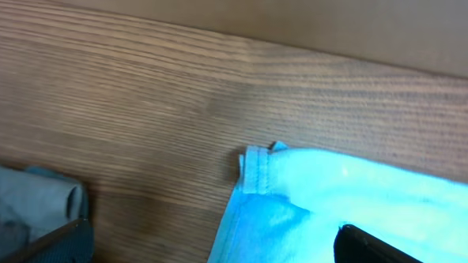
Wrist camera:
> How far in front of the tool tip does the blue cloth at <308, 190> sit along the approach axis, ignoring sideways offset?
10.8 cm ahead.
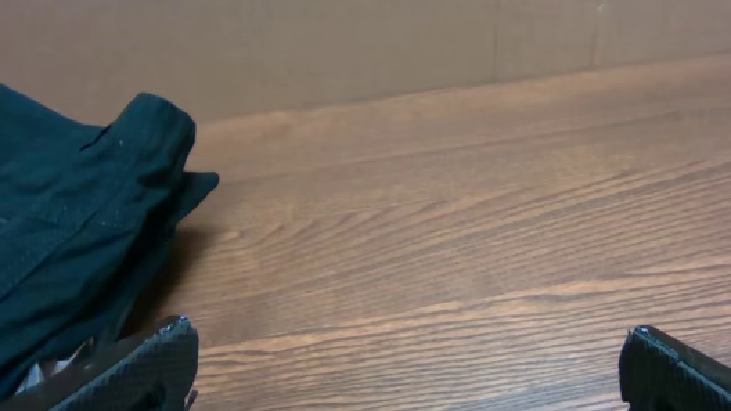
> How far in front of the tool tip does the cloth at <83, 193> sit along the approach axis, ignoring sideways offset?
15.8 cm ahead.
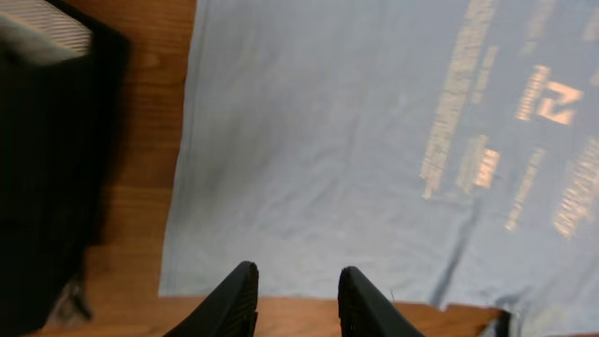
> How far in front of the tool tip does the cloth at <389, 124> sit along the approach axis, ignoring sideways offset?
22.4 cm ahead.
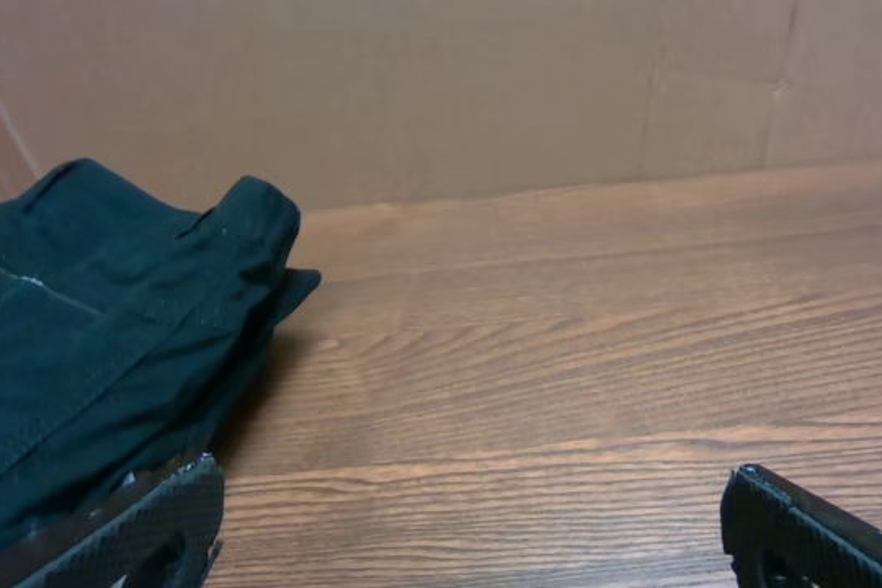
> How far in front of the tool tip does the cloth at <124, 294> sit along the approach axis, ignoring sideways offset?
17.8 cm ahead.
